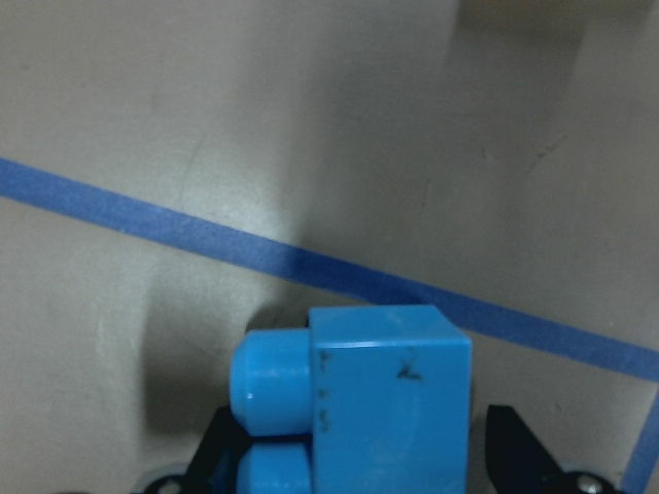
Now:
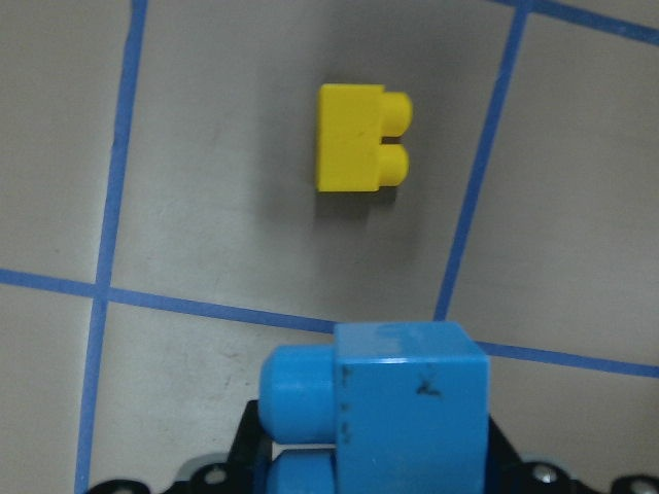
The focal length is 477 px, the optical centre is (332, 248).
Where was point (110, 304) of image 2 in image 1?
out of view
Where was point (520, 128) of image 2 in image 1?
out of view
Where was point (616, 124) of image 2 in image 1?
out of view
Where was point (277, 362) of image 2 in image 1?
moved
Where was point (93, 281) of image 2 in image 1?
out of view
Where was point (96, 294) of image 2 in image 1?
out of view
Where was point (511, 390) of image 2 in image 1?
out of view
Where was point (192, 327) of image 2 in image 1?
[117, 268]
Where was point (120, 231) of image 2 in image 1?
out of view
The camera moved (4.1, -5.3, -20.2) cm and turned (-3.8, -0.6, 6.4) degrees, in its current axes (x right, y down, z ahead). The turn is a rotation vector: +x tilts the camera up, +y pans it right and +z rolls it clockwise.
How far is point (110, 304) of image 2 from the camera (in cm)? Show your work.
In image 1: out of view, so can't triangulate
Depth by eye: about 32.8 cm
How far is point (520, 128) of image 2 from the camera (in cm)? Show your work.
In image 1: out of view, so can't triangulate
Depth by eye: about 33.1 cm
